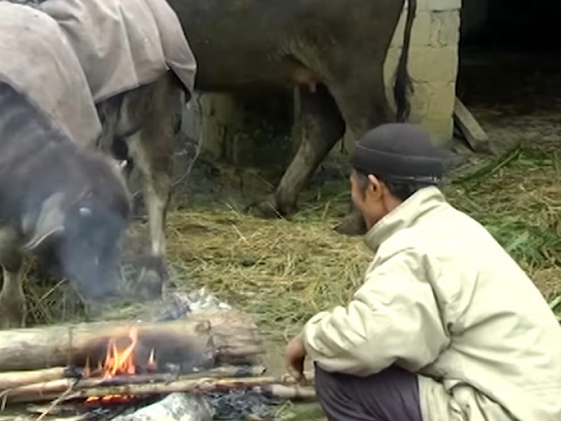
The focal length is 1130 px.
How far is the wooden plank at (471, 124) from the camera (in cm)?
781.6
